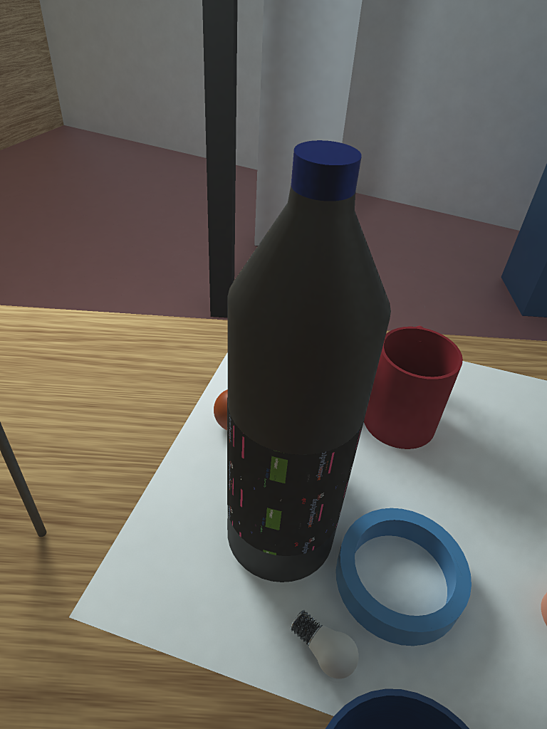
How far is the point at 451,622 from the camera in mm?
366

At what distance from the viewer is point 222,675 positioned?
35.5 centimetres

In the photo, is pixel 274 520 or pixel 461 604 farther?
pixel 461 604

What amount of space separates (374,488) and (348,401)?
0.721ft

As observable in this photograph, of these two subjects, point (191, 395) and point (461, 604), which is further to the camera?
point (191, 395)

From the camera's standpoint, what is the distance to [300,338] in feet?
0.821

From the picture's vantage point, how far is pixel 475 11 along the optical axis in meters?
2.270

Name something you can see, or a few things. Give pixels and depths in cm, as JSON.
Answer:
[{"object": "bottle", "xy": [300, 369], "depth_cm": 25.9}]

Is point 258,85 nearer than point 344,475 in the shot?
No

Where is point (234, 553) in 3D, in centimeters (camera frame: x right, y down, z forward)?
(-3.1, 14.9, 41.6)

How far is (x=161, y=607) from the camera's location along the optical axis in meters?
0.386

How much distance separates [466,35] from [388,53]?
34.9cm

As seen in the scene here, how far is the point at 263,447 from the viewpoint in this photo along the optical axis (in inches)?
12.07

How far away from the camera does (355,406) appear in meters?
0.293

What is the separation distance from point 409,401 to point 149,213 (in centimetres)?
242.1

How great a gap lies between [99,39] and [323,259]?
11.521 ft

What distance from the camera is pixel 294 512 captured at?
343mm

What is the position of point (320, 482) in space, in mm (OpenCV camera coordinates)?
(29, 73, 325)
